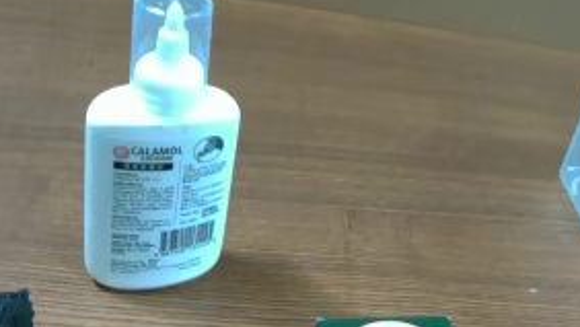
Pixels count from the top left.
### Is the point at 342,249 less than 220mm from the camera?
no

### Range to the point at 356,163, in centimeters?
about 43.4cm

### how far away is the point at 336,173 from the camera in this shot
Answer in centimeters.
about 42.1cm

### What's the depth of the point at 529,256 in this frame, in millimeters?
about 387mm

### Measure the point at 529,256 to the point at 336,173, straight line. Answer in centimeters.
about 12.6cm

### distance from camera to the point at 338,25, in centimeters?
about 59.5cm

